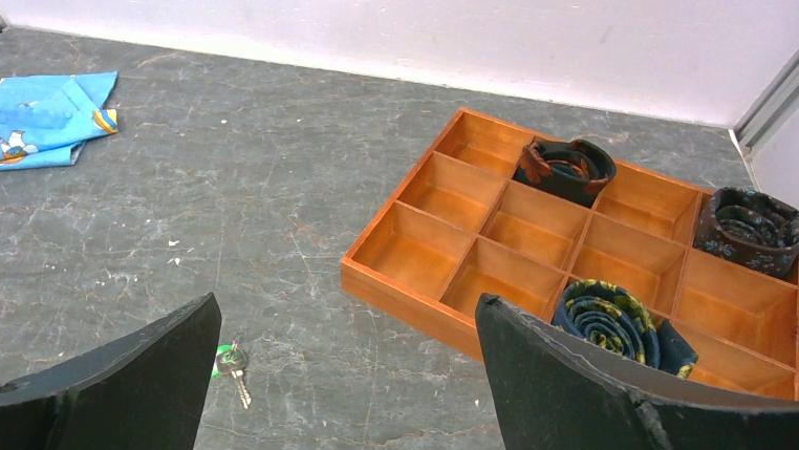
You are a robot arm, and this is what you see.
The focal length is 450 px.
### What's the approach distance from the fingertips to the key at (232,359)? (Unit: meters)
I'd say 0.092 meters.

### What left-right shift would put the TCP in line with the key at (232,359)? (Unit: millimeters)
Approximately 100 millimeters left.

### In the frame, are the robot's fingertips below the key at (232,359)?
No.

